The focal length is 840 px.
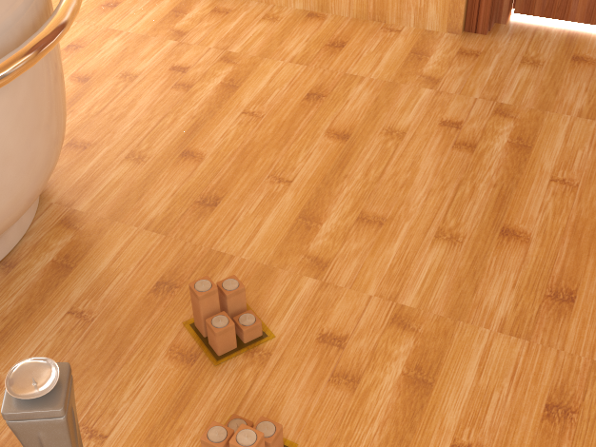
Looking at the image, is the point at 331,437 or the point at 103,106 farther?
the point at 103,106

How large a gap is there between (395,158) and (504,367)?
0.70 metres

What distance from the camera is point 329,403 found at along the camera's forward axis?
1.58 m

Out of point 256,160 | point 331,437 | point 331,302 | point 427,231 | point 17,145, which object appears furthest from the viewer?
point 256,160

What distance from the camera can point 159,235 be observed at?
196 centimetres

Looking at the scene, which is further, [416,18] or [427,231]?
[416,18]

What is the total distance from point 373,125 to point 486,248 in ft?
1.79

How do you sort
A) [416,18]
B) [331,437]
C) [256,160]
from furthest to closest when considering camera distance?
[416,18] > [256,160] > [331,437]

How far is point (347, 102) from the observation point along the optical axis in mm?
2376

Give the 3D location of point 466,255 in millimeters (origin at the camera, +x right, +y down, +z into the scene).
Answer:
(370, 71, 1885)

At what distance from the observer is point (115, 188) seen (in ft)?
6.89

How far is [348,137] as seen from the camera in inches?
88.4

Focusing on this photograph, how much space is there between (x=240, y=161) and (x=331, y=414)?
32.7 inches

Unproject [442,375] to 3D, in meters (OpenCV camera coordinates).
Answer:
(0.27, 0.29, 1.63)

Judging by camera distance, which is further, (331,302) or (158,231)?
(158,231)

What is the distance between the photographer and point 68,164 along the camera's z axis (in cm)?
219

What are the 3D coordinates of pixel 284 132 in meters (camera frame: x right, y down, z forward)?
(-0.04, -0.24, 2.27)

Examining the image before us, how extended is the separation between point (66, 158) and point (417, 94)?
0.98m

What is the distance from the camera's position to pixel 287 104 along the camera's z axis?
2.38 m

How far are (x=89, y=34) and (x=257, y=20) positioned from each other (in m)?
0.55

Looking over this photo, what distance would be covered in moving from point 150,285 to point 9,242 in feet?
1.20

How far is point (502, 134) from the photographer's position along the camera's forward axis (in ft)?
7.34

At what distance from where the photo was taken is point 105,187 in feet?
6.90
